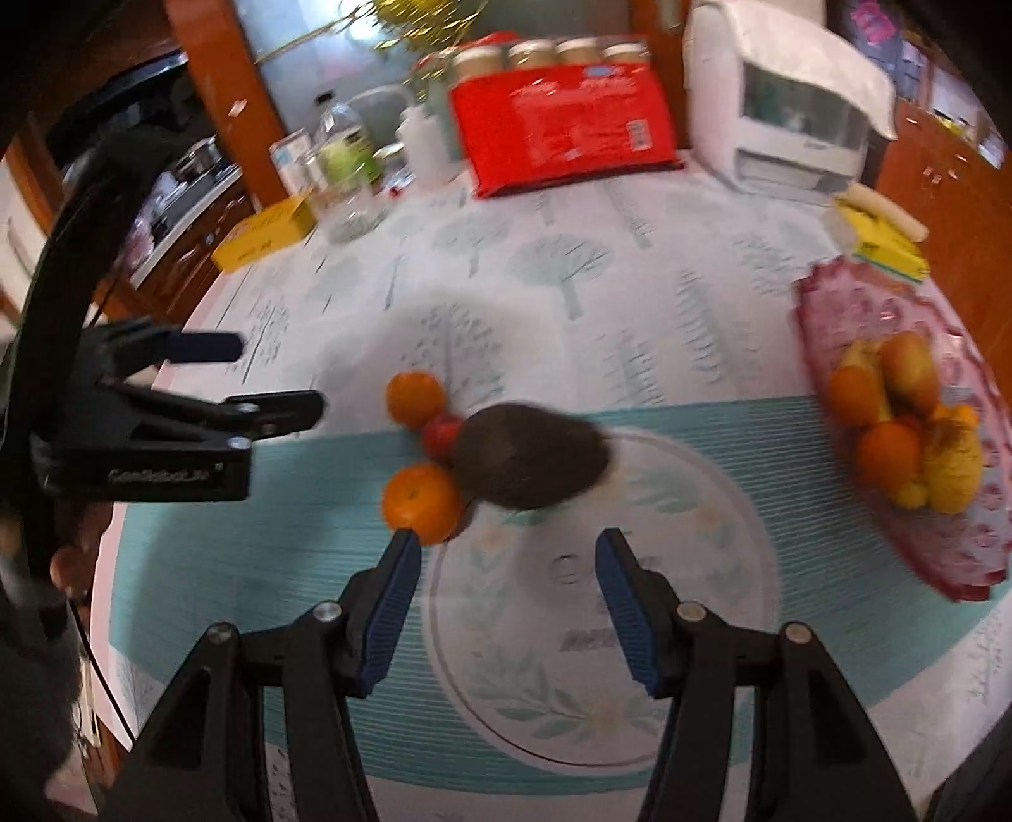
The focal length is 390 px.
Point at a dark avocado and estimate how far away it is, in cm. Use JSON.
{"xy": [522, 458], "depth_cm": 18.4}
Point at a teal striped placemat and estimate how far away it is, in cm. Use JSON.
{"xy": [251, 563], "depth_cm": 22.7}
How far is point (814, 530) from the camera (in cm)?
18.1
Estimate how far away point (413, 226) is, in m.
0.413
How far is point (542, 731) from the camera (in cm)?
15.7
